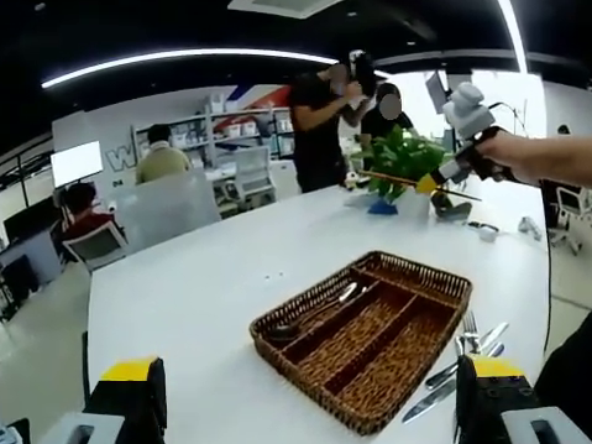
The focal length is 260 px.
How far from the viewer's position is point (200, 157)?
5.058 metres

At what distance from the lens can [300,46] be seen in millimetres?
4179

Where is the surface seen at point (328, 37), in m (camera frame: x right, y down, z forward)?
(0.562, -3.429, 3.924)

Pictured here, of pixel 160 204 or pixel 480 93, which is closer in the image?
pixel 480 93

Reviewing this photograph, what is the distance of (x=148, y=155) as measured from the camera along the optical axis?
1971 millimetres

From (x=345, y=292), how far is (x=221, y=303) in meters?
0.268

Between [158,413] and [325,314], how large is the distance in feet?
1.362

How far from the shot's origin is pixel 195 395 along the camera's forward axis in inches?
11.74

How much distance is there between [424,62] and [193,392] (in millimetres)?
6294

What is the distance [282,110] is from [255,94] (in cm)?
75.1

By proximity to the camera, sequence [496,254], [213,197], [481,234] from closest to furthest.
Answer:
[496,254] < [481,234] < [213,197]

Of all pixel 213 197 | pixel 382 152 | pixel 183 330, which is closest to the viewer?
pixel 183 330

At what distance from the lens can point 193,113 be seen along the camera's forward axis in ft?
15.775

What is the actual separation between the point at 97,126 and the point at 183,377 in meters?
5.478

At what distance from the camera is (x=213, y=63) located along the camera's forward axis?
429.4cm

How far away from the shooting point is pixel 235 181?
2845 millimetres

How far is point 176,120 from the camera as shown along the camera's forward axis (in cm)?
463.0

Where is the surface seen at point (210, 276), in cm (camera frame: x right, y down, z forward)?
(-23.0, 14.3, 66.5)

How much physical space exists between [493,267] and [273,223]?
78.3cm

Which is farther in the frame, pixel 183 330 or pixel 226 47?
pixel 226 47

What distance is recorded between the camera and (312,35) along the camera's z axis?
379.5 cm

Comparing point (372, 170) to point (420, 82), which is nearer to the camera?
point (372, 170)

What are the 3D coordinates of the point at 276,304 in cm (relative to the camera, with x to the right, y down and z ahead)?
(-4.1, 17.0, 51.8)
